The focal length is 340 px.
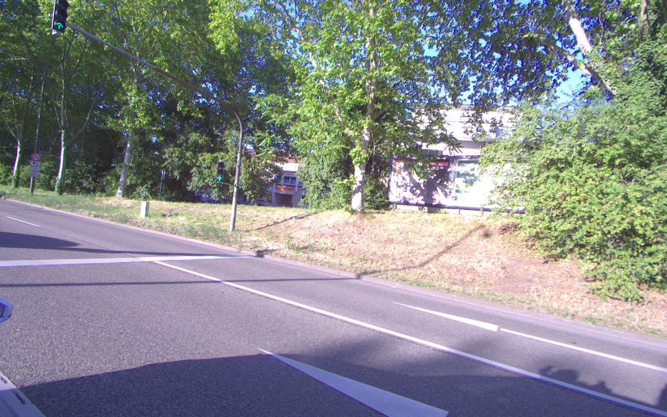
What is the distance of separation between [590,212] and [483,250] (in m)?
3.85

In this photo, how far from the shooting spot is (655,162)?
29.0 ft

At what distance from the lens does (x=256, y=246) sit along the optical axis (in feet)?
39.8

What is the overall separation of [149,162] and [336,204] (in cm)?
1930

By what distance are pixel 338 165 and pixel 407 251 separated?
32.4 feet

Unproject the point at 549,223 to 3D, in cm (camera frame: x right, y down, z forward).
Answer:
(625, 15, 1001)

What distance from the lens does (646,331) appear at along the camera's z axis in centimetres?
657

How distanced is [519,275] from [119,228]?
618 inches

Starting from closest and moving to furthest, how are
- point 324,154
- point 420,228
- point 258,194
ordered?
point 420,228 < point 324,154 < point 258,194

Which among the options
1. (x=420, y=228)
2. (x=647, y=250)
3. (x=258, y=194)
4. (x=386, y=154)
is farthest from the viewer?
(x=258, y=194)

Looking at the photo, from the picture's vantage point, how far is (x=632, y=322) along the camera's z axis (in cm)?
708

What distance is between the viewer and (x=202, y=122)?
3346 cm

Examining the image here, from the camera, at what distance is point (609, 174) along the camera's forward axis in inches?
365

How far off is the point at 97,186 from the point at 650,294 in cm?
4909

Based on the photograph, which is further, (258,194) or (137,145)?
(137,145)

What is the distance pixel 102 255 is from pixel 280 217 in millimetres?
9771

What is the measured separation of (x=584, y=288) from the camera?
30.3 ft

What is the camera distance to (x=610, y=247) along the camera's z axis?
29.1 ft

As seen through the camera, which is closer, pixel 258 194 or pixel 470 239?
pixel 470 239

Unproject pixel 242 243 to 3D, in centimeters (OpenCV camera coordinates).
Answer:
(-337, 88, 1243)

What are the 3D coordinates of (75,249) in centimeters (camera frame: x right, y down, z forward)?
(-637, 74, 841)

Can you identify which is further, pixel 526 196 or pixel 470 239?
pixel 470 239

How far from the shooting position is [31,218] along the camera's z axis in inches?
566
